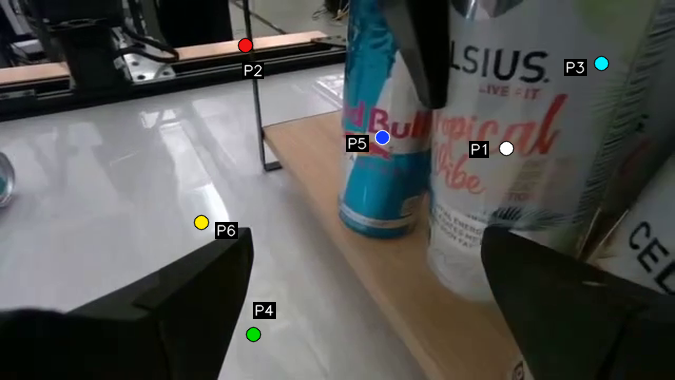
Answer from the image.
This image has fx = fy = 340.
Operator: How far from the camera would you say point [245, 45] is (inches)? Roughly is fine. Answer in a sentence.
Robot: It's roughly 24 inches from the lens.
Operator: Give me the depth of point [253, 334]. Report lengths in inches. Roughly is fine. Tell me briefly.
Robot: Close to 8 inches.
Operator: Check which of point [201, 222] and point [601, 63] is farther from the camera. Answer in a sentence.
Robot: Point [201, 222] is more distant.
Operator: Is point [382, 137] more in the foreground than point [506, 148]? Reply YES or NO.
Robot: NO
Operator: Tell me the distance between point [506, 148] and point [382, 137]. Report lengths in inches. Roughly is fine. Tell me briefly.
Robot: About 3 inches apart.
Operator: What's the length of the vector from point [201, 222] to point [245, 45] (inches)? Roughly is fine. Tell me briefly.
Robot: 17 inches
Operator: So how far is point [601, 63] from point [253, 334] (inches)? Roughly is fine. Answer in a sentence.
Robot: They're about 8 inches apart.
